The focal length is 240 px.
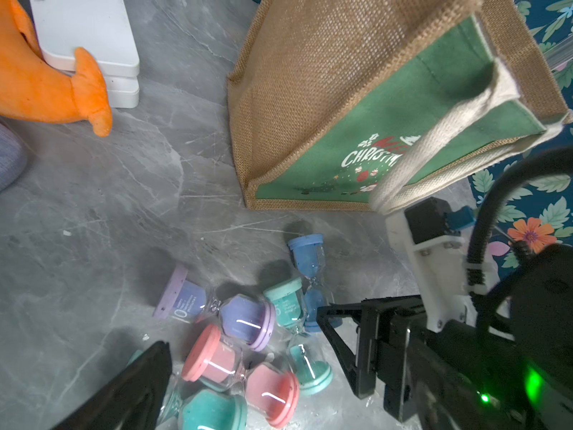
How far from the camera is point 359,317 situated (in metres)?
0.198

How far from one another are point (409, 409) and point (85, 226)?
0.936 ft

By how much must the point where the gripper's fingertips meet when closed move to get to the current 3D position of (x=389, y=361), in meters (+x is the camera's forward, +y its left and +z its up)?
(0.071, -0.070, -0.045)

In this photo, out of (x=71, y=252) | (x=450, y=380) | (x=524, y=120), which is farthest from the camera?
(x=71, y=252)

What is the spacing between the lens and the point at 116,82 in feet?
0.735

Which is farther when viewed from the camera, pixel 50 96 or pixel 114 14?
pixel 114 14

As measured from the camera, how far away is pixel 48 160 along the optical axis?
21.1cm

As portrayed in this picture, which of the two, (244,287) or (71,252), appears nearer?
(71,252)

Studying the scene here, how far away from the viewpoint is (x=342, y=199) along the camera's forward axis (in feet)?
1.135

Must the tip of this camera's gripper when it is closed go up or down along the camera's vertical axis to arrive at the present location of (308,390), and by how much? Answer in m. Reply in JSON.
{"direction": "down", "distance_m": 0.107}

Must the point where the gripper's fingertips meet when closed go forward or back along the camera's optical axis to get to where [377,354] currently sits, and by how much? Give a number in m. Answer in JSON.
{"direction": "forward", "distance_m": 0.080}

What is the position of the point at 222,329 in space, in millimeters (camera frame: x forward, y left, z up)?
(225, 59, -99)

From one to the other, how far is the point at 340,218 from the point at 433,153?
0.213m

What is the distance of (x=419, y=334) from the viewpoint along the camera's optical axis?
16.0cm

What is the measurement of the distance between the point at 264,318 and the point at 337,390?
143mm

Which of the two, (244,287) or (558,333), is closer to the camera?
(558,333)

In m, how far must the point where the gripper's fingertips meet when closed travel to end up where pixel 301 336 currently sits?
0.197

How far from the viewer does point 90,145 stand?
0.229 metres

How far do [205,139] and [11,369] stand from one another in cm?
23.8

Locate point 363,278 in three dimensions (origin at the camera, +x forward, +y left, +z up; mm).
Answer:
(352, -114, -89)

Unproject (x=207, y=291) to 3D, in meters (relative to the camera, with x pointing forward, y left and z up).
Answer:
(0.243, 0.079, -0.071)

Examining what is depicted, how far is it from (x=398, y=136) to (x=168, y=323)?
262 mm

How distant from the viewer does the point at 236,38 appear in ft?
1.200

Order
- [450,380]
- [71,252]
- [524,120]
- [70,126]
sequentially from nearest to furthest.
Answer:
1. [450,380]
2. [524,120]
3. [71,252]
4. [70,126]

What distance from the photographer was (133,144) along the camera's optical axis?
0.816ft

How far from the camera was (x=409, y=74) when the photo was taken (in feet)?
0.442

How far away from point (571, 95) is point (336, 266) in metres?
0.713
